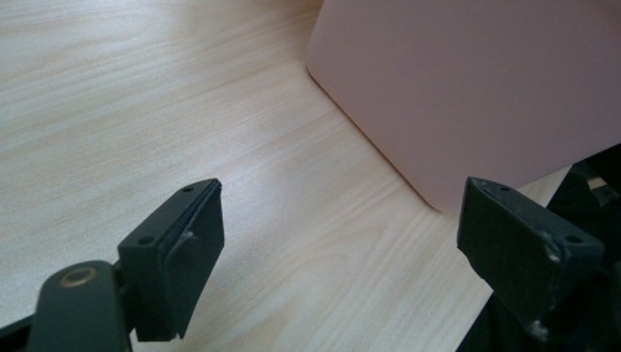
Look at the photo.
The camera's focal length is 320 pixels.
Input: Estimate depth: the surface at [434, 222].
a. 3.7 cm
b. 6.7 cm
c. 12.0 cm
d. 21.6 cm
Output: d. 21.6 cm
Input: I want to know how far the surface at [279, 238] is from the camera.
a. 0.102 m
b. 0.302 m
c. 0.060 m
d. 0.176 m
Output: d. 0.176 m
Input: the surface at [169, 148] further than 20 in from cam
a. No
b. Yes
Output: a. No
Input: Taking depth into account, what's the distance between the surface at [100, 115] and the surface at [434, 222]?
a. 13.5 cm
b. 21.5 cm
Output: b. 21.5 cm
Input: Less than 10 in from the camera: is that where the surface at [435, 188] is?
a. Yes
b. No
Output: a. Yes
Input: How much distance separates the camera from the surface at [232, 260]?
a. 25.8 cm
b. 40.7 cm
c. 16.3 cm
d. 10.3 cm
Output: c. 16.3 cm
